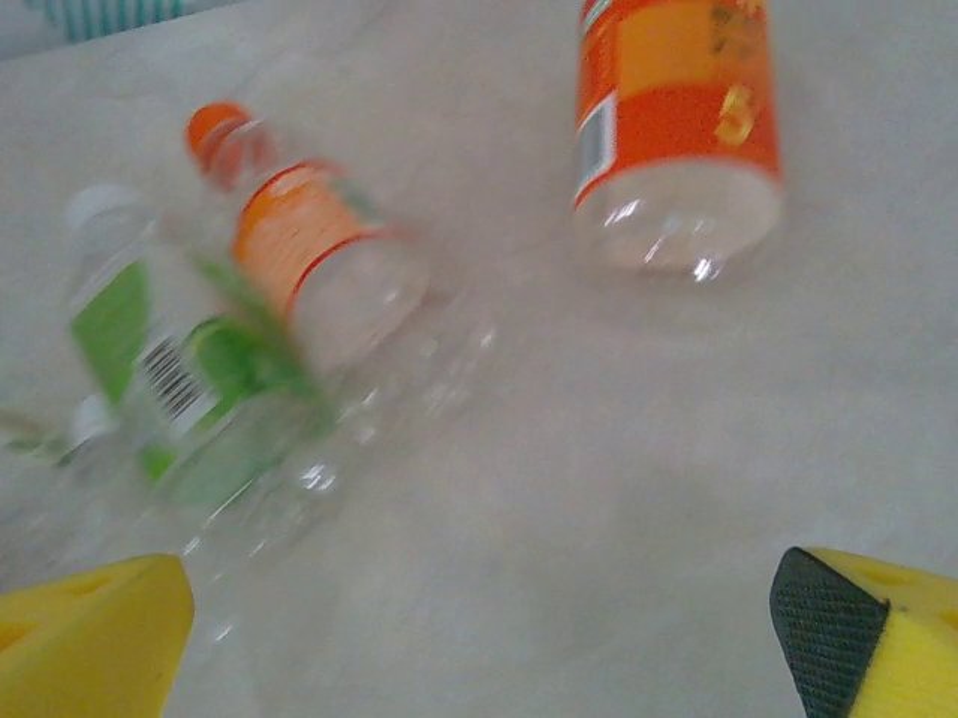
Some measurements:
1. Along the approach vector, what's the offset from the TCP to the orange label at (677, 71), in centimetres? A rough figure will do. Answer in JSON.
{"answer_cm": 11}
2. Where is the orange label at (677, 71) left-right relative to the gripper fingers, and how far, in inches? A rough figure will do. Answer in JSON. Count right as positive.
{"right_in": 2}
